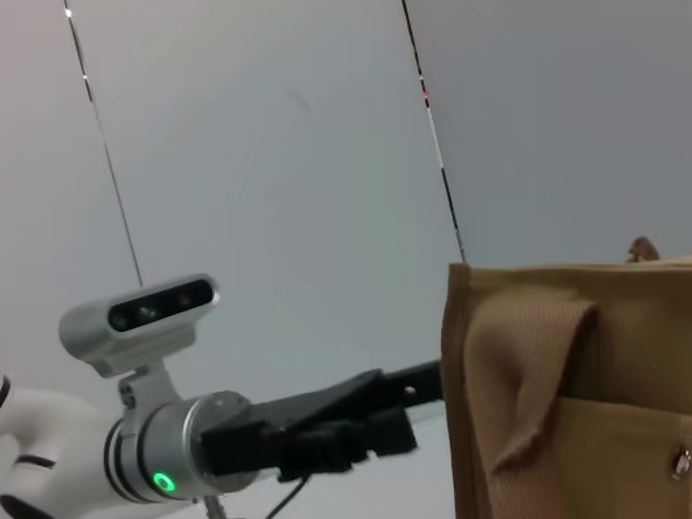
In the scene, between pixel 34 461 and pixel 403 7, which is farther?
pixel 403 7

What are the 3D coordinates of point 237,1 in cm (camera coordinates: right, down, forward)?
(-12.6, -29.9, 92.4)

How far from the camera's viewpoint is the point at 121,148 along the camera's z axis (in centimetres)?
87.1

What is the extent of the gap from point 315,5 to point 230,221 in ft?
0.929

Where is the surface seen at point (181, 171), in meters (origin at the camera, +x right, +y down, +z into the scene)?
(-0.185, -0.100, 0.891)

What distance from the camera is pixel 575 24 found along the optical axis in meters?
0.775

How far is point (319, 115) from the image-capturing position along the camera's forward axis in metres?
0.951

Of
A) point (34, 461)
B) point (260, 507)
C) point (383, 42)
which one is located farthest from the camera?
point (383, 42)

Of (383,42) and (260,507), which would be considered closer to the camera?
(260,507)

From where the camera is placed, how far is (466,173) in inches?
38.13

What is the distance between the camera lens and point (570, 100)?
0.800 m

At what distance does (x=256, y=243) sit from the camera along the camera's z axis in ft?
3.009

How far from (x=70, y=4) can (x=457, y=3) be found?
0.428 m

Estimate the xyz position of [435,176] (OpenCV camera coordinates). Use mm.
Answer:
(113, -106, 997)

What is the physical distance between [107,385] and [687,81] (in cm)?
64.7

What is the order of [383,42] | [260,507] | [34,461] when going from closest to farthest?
[34,461] < [260,507] < [383,42]

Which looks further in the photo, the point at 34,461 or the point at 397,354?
the point at 397,354

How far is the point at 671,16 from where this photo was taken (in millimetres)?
683

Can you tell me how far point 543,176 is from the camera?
0.856 m

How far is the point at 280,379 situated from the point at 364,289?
0.149m

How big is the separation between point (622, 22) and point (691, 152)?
138mm

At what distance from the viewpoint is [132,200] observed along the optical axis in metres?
0.872

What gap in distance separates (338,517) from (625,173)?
42.7cm
